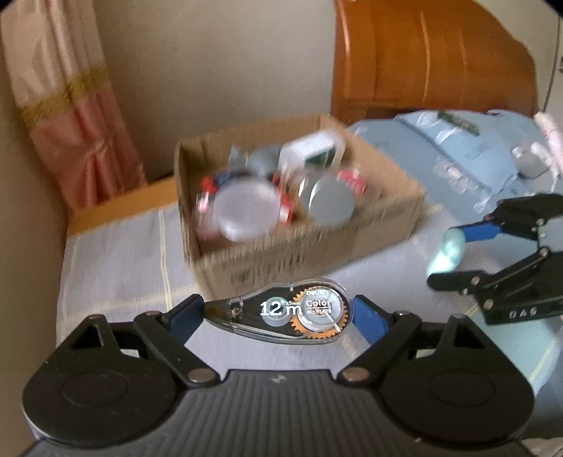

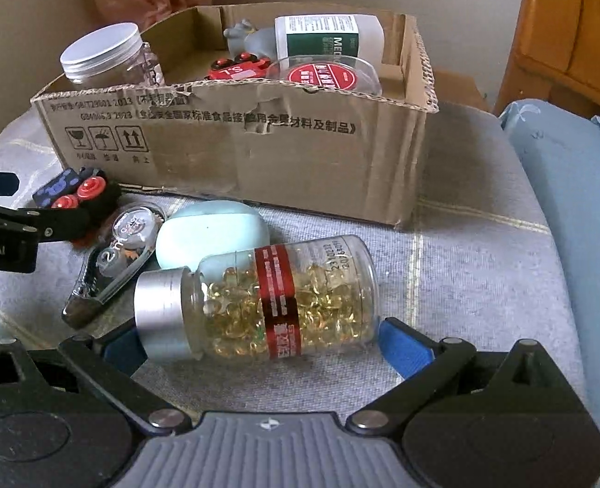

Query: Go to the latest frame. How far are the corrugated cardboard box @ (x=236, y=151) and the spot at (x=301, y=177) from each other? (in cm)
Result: 3.7cm
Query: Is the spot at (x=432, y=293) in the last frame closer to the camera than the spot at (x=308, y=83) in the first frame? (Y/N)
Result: Y
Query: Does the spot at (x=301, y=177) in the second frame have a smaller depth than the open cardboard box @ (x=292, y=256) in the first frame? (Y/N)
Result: Y
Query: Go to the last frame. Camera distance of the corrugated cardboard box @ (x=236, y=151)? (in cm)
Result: 17.3cm
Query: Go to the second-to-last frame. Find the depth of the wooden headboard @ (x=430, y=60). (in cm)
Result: 69.1cm
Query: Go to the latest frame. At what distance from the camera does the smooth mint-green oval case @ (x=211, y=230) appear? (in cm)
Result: 16.6cm
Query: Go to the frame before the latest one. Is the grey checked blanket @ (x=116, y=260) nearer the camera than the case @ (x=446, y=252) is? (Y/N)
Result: N
